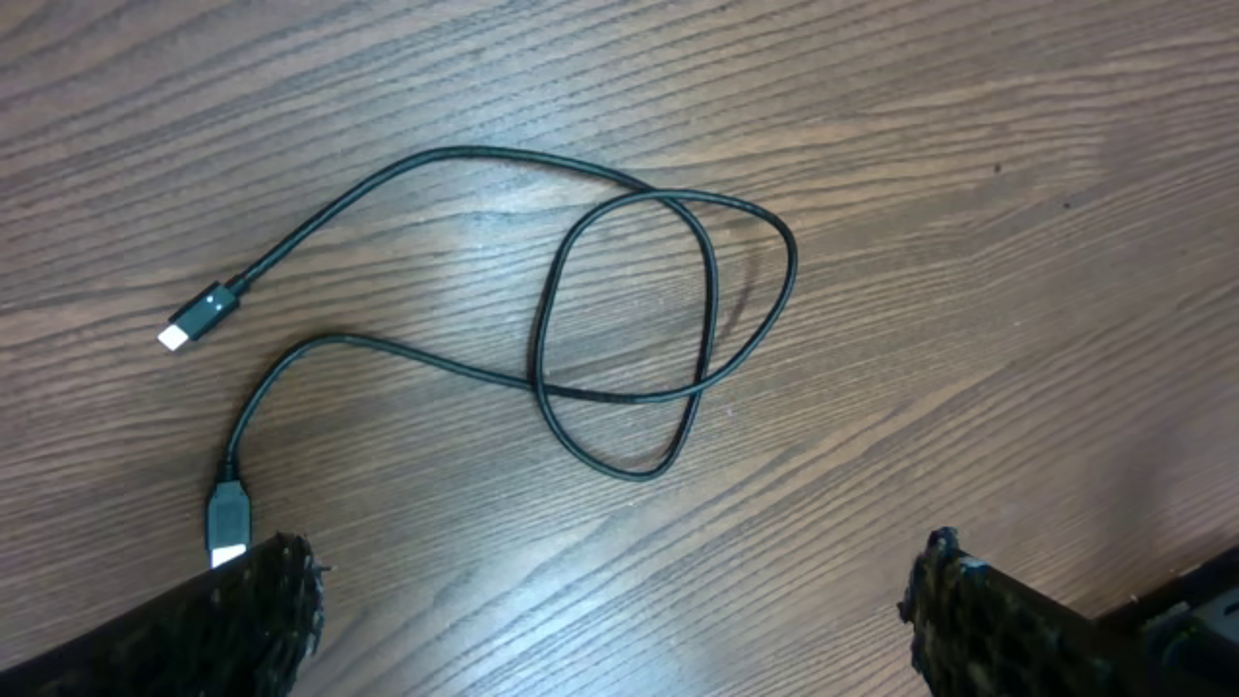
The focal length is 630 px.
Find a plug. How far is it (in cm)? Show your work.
Pixel: (213, 303)
Opposite edges: (164, 343), (229, 291)
Apparent size = √((229 - 164)² + (343 - 291)²) = 83 px
Physical size ≈ 3.2 cm
Distance from the camera = focal length · physical size / apparent size = 630 · 3.2 / 83 = 24.3 cm
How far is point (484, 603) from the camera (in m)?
0.301
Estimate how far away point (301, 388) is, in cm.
26.5
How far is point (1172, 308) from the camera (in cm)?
41.6
